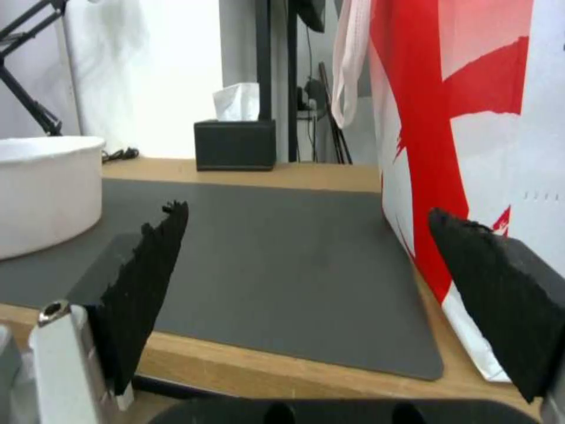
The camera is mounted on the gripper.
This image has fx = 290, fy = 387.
(1) Can you tell me which is farther away, the point at (43,270) or the point at (58,123)? Answer in a sentence.
Solution: Of the point at (43,270) and the point at (58,123), the camera is farther from the point at (58,123).
(2) Which is the more distant of the point at (471,248) and the point at (415,22)? Answer in a sentence.
Solution: Between the point at (471,248) and the point at (415,22), the greater distance from the camera belongs to the point at (415,22).
(3) Quick one: the point at (369,145) or the point at (471,377), which is farther out from the camera? Answer in a sentence.
Solution: Of the point at (471,377) and the point at (369,145), the one with the larger depth is the point at (369,145).
